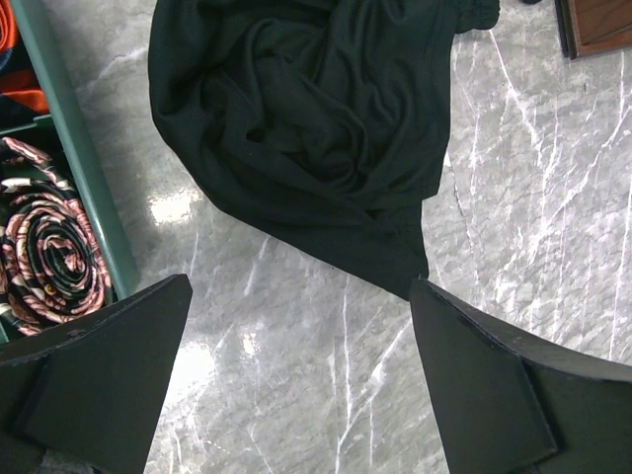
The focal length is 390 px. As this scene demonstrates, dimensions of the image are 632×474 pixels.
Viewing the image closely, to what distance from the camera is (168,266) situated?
0.896ft

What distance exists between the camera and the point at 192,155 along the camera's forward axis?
22.2cm

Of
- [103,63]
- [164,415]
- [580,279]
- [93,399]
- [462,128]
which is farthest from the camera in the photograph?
[580,279]

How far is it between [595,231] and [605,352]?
4.88 inches

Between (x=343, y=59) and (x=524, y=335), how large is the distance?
0.686ft

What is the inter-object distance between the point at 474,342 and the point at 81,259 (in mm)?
221

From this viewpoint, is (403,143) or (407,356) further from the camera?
(407,356)

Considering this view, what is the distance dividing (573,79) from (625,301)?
227 millimetres

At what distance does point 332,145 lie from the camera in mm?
260

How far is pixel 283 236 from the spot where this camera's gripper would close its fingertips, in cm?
13.7

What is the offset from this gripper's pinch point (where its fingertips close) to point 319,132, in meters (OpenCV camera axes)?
(0.009, -0.087, 0.103)

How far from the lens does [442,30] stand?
256 millimetres

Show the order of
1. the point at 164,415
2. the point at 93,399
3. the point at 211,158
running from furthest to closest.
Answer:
the point at 164,415 → the point at 211,158 → the point at 93,399

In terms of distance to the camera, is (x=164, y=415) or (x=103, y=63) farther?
(x=164, y=415)

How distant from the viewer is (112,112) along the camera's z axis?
0.256 m

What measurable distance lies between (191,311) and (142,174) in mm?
102

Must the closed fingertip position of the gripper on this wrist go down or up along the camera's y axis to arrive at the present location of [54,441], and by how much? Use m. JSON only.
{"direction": "down", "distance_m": 0.021}

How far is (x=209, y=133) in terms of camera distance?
0.759 feet

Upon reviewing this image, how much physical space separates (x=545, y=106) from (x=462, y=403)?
0.342 m

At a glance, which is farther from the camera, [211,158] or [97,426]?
[211,158]

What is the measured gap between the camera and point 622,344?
0.390m

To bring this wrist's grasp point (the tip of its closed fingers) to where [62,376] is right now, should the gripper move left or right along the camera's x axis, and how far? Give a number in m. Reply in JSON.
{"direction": "left", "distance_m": 0.043}

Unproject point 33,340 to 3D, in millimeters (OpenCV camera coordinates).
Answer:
(-62, 22, 84)

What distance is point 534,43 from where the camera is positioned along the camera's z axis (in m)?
0.338

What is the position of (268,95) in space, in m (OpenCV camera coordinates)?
(-0.029, -0.088, 0.237)

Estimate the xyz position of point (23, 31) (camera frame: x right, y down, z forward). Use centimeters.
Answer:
(-13.0, -9.3, 17.0)

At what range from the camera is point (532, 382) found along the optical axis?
0.220 feet
